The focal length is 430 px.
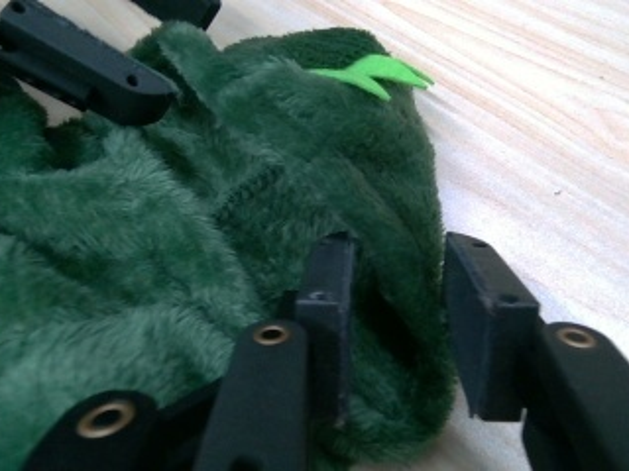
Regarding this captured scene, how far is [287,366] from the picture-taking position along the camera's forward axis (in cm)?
6.1

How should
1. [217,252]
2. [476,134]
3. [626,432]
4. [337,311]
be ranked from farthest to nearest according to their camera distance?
[476,134] > [217,252] > [337,311] > [626,432]

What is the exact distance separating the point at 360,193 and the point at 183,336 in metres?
0.047

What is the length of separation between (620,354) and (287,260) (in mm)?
68

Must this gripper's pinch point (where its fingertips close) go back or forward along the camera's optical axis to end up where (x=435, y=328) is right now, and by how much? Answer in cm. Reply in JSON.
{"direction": "back", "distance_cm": 2.1}

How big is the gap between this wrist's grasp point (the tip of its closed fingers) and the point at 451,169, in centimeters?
4.7

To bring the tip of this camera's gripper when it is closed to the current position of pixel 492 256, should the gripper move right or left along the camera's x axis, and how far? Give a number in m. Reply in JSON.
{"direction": "right", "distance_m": 0.018}

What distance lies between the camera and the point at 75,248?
9.9cm

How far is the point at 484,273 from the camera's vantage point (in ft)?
0.259

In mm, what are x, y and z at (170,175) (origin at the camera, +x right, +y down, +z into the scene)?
(-34, -14, 106)

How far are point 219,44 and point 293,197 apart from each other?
0.111m

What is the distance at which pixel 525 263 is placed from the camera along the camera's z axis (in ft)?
0.392

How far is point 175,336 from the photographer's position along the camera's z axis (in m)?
0.090

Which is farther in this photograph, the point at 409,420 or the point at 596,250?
the point at 596,250

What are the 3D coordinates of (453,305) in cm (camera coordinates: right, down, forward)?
(2.9, 1.5, 8.7)

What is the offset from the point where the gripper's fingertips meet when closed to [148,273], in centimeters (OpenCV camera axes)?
(-6.3, 0.2, 0.6)

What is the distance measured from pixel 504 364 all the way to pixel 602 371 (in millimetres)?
16

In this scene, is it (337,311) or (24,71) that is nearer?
(337,311)

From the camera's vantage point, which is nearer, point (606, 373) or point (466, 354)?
point (606, 373)

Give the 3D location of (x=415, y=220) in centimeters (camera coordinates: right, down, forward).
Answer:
(2.3, -0.3, 9.4)

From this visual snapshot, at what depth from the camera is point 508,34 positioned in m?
0.155

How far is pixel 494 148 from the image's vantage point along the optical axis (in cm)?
13.7

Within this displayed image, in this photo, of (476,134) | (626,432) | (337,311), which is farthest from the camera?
(476,134)

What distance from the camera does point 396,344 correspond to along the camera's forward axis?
3.62 inches

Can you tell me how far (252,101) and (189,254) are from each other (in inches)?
1.62

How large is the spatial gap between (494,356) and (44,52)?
0.415ft

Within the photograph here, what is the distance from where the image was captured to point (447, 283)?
0.301 feet
